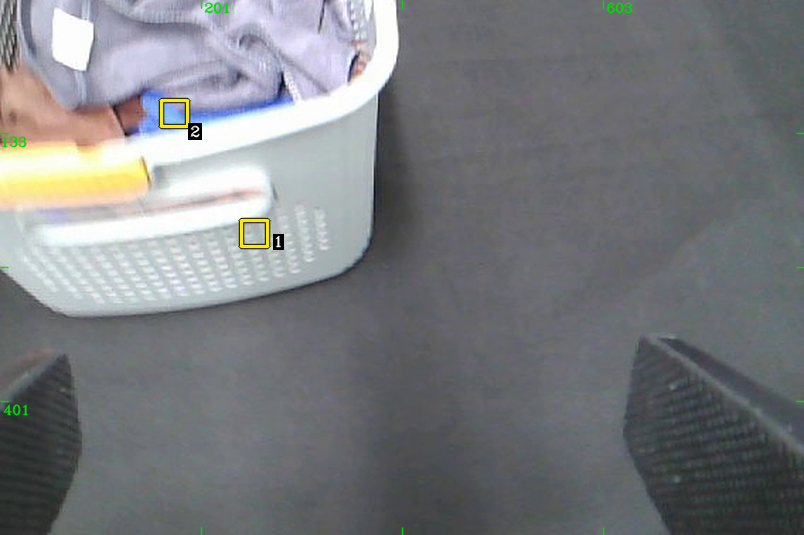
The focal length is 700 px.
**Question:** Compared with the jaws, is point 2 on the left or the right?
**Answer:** Left.

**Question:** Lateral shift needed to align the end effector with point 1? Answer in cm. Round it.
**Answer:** Left: 5 cm.

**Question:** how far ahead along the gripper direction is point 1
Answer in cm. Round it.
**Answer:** Around 25 cm.

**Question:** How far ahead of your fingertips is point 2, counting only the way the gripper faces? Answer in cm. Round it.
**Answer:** Around 37 cm.

